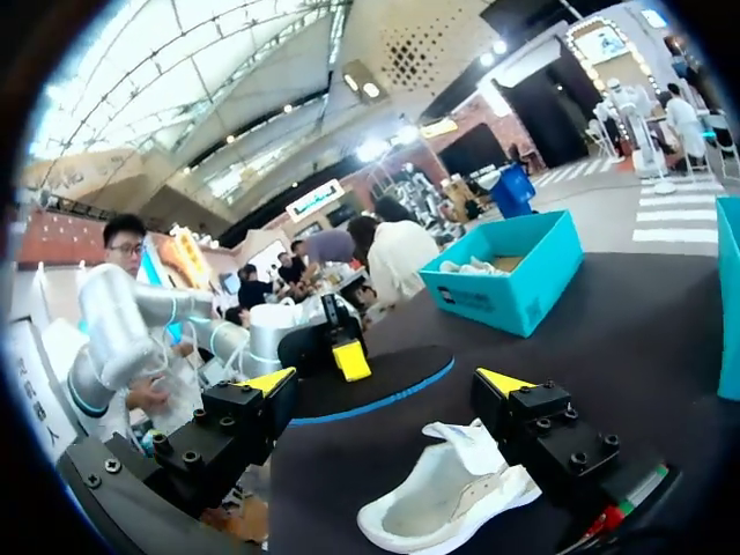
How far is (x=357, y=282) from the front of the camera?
9.255ft

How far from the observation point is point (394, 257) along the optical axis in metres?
1.216

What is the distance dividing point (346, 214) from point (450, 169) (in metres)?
3.199

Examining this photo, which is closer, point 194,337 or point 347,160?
point 194,337

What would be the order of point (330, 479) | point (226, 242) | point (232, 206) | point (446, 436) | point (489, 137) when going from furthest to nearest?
point (226, 242), point (232, 206), point (489, 137), point (330, 479), point (446, 436)

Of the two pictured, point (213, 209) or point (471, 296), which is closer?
point (471, 296)

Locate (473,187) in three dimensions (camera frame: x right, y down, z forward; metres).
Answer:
(2.076, -2.299, 5.229)

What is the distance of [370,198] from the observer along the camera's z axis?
6.741 meters

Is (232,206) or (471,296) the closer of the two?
(471,296)

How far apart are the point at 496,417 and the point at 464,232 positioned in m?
4.411

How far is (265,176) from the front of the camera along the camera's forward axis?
19.484 feet

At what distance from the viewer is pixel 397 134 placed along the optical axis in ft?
19.734

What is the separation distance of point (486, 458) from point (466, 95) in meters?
7.315

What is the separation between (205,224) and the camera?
555.8 cm

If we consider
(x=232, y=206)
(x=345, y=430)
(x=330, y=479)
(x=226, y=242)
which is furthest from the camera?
(x=226, y=242)

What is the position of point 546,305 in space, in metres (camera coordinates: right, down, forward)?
(0.329, 0.044, 0.422)

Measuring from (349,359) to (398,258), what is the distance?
1.032 meters

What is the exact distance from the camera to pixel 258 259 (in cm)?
658.8

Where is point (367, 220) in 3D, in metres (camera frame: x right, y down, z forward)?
(-0.110, -0.367, 1.360)

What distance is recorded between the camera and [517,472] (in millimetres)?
164

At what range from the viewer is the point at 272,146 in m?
5.397

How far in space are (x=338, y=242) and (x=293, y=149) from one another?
204.83 inches

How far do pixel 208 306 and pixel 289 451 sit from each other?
447 mm
